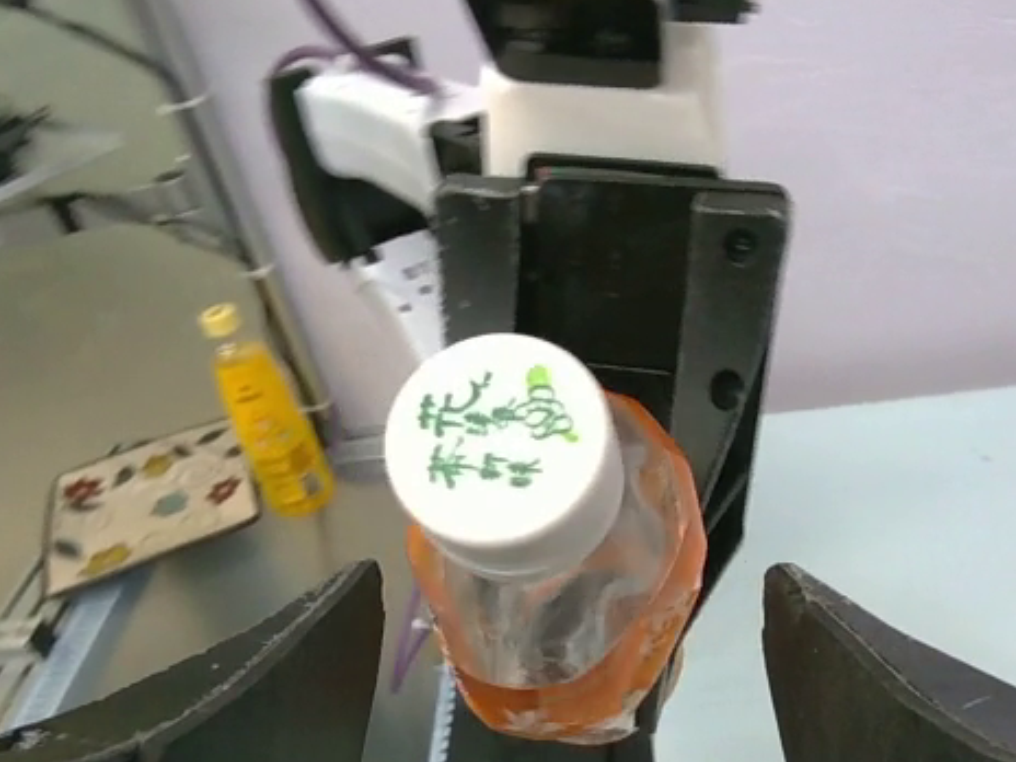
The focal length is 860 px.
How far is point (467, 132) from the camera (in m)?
0.341
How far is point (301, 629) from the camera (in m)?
0.106
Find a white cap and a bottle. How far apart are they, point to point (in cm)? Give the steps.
White cap: pixel (504, 460), depth ≈ 10.8 cm
Bottle: pixel (548, 495), depth ≈ 10.6 cm
Gap across the image ≈ 0.7 cm
Depth gap = 10.8 − 10.6 = 0.2 cm
Straight-line distance = √(gap across the image² + depth gap²) = √(0.7² + 0.2²) = 0.7 cm
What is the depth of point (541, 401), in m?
0.110
